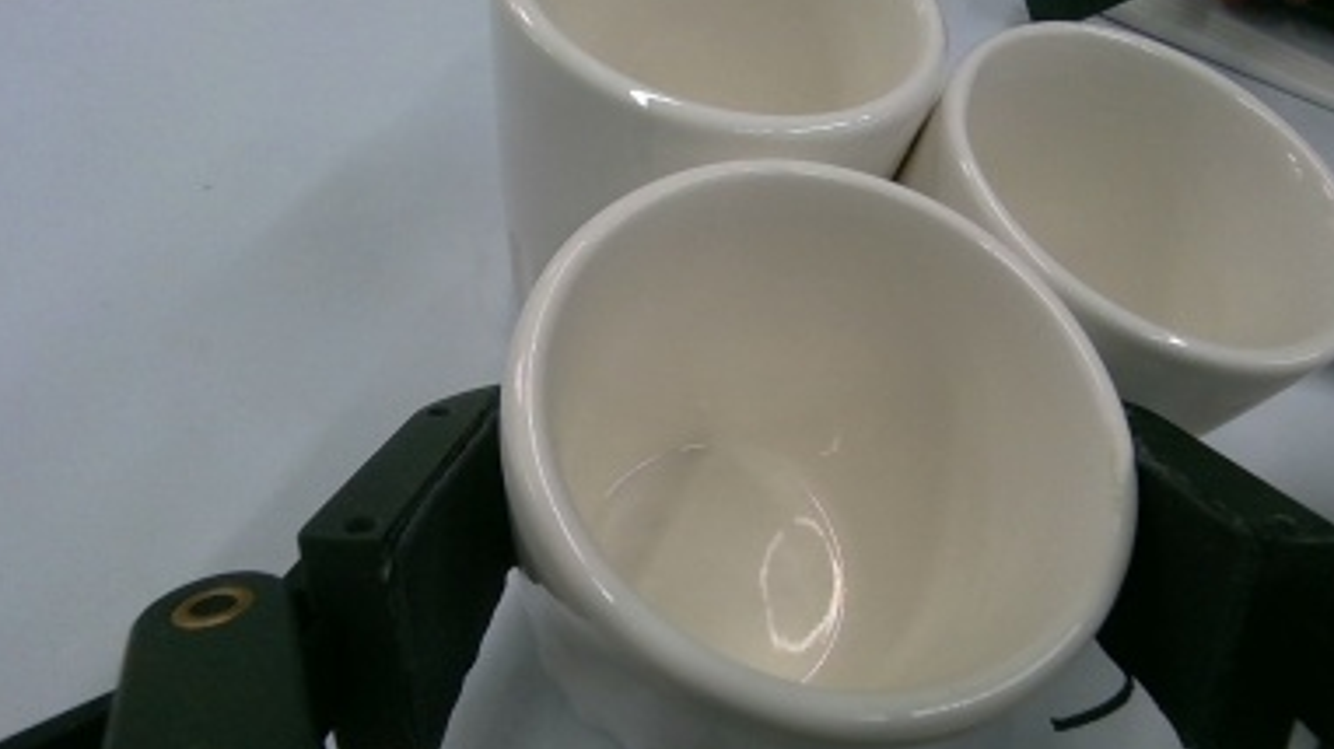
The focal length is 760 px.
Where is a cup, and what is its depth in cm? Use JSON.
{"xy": [1101, 148], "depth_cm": 12.7}
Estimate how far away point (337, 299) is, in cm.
14.6
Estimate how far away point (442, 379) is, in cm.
14.1
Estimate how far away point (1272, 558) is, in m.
0.060
